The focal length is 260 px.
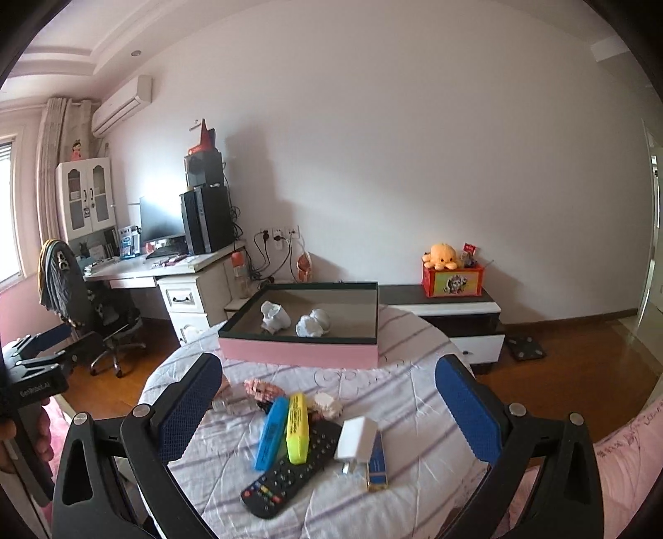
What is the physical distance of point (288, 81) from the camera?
118.0 cm

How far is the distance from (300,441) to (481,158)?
1579mm

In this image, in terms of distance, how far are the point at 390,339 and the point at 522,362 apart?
1.344 metres

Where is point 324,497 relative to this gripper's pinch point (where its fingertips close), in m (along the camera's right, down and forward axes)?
(-0.004, 0.176, 0.059)

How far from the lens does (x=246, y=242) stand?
1572mm

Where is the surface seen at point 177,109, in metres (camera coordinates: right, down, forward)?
(-1.105, -1.298, 1.324)

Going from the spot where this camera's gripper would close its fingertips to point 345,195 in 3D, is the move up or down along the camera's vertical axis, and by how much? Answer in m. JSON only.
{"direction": "up", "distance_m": 0.537}

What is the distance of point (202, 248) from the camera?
128.7 cm

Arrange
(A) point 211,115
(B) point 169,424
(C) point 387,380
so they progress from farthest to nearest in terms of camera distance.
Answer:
(A) point 211,115, (C) point 387,380, (B) point 169,424

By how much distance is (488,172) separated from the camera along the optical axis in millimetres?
1168

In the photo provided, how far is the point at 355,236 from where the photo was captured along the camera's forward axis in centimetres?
145.4

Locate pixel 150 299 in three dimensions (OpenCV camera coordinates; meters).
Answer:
(-1.652, 0.149, 1.979)

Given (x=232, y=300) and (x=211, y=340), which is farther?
(x=232, y=300)

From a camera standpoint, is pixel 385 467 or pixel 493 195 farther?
pixel 493 195

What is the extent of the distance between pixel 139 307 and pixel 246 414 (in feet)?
8.102

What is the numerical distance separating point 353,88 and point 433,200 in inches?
31.61

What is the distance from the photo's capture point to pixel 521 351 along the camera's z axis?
1.232 metres

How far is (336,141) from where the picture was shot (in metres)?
1.282

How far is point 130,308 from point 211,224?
1047 millimetres

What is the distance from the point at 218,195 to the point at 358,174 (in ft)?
2.655

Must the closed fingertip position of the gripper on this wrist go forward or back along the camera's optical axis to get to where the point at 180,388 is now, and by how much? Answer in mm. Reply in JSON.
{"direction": "back", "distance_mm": 54}

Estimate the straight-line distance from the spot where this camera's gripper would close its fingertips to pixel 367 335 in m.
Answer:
0.353

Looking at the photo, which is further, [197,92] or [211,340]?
[197,92]

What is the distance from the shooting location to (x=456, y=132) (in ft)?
3.708

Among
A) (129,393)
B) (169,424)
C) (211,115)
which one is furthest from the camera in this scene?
(211,115)

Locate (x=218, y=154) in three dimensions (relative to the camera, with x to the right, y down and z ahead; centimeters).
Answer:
(-64.5, -77.1, 128.9)

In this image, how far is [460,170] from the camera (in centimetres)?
120.5
